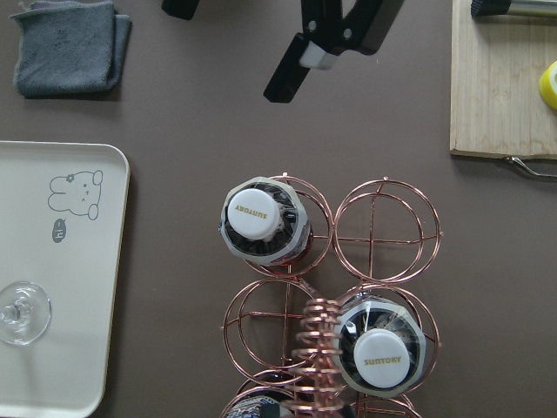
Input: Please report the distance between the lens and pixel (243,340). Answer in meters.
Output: Somewhere near 0.440 m.
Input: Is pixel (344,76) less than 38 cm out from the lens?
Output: No
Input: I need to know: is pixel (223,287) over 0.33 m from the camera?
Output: Yes
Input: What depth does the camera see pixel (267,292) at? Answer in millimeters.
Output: The camera is 450 mm from pixel (267,292).
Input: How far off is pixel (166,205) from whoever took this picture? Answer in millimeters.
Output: Roughly 473 mm.
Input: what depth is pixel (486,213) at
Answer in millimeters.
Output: It's roughly 458 mm from the lens.
